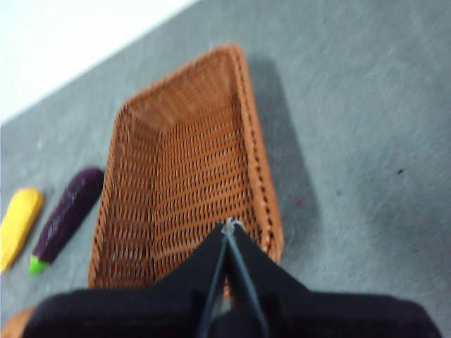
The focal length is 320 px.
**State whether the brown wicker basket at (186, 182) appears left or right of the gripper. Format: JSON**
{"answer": "left"}

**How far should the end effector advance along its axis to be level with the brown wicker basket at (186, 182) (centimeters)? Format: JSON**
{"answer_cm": 21.9}

